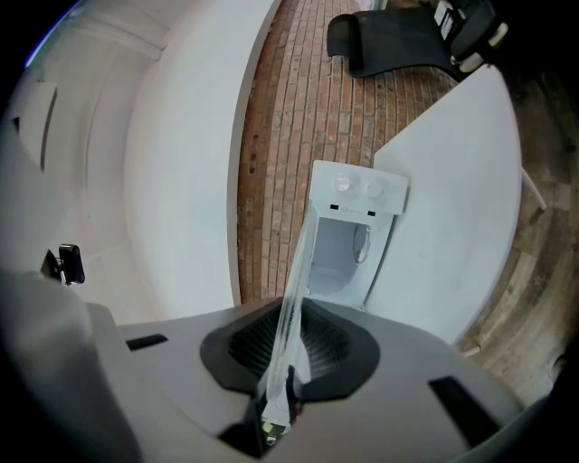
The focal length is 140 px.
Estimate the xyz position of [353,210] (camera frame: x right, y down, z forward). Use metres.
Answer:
(0.166, -0.053, 0.347)

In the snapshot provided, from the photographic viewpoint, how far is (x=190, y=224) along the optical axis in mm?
745

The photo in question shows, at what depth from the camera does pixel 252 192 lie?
0.75m

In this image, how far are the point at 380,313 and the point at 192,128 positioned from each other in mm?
1221

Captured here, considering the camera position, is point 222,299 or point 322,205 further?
point 222,299

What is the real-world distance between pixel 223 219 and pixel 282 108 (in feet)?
2.24

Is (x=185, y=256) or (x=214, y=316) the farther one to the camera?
(x=185, y=256)

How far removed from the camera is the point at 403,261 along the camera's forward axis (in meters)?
0.30

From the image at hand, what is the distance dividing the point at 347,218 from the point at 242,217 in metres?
0.64

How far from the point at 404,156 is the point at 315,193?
0.980 feet

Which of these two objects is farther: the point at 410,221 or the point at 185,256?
the point at 185,256

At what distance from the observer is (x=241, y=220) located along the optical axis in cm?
81.3

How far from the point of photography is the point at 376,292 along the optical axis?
39.4cm

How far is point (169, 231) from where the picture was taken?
815 millimetres

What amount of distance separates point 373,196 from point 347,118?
20.76 inches

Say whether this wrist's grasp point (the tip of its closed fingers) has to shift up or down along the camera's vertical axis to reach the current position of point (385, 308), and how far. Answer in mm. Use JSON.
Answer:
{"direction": "down", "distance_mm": 175}

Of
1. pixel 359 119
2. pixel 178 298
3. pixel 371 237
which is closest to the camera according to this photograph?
pixel 371 237

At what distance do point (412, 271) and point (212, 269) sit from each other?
3.225 feet

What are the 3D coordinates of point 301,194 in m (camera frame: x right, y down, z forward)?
(0.054, -0.183, 0.693)

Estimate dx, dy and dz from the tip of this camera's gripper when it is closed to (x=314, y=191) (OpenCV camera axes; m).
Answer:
(0.065, -0.150, 0.225)

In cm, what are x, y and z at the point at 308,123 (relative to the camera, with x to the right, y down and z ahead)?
(8.5, -54.2, 58.9)

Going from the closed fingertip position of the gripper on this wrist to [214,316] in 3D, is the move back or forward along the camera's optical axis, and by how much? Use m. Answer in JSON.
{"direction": "back", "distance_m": 0.042}

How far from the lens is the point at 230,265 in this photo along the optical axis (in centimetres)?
76.9

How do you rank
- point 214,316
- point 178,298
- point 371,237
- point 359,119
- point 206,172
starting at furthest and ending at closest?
1. point 178,298
2. point 206,172
3. point 359,119
4. point 371,237
5. point 214,316

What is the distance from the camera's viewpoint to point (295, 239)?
764mm

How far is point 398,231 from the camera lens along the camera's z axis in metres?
0.33

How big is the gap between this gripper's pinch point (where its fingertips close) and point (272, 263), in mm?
762
